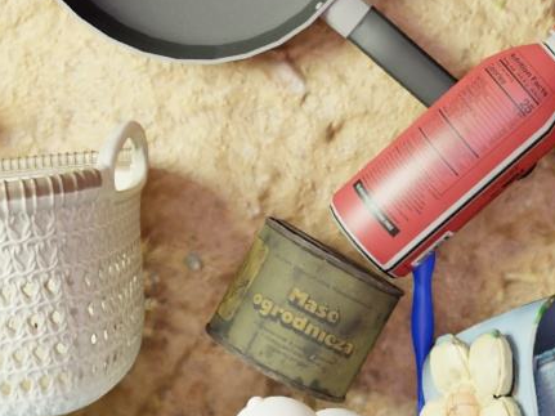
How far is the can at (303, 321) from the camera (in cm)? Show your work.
Opposite edges: (234, 276), (371, 351)
True span ~ 8.9 cm
Span in pixels = sqrt((371 - 234)**2 + (351 - 276)**2) = 156 px
Focal length ~ 1180 px
Depth = focal length * true span / span in pixels = 1180 * 8.9 / 156 = 67.3 cm
